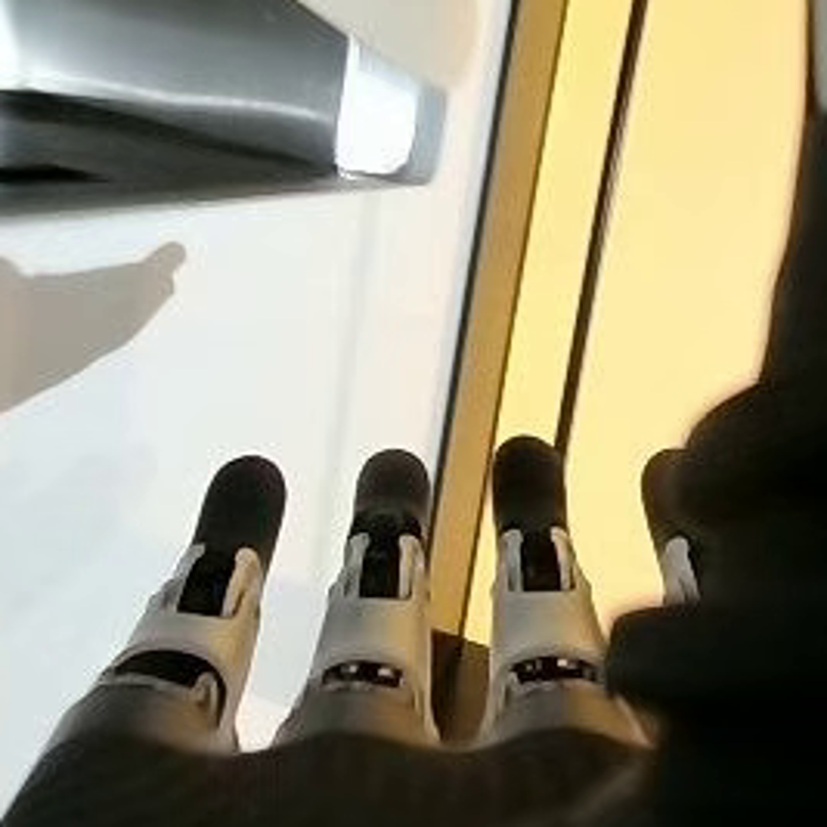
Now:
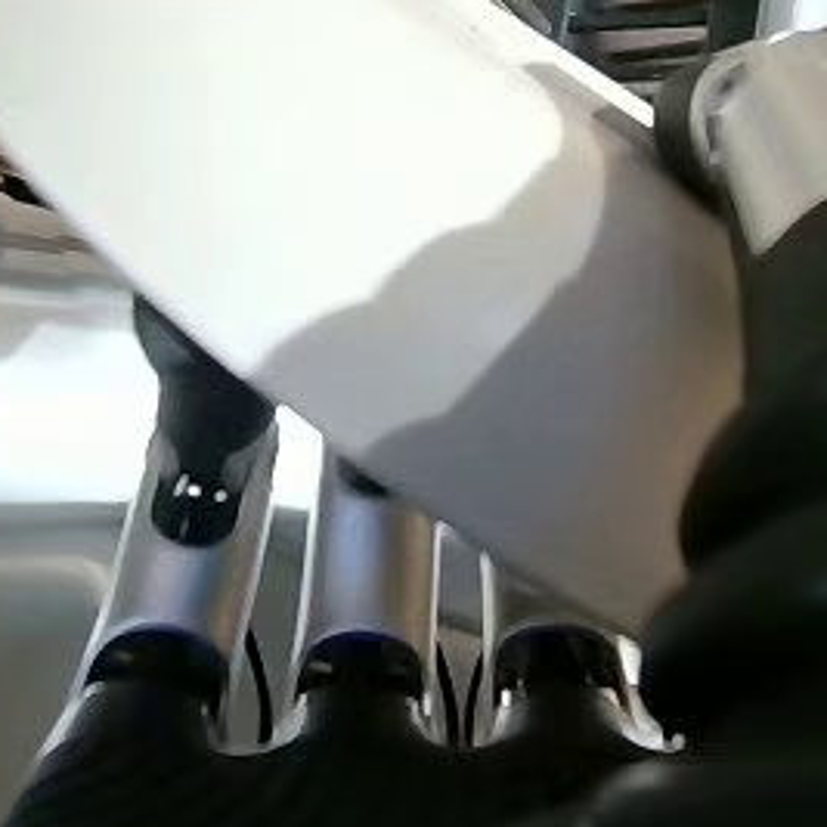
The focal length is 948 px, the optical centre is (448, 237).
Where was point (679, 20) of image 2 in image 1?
out of view
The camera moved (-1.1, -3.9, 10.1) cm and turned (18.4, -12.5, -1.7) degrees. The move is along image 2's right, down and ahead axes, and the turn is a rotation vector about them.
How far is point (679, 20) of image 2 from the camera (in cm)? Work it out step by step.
Match in image 1: out of view, so can't triangulate
Depth by eye: about 32.2 cm
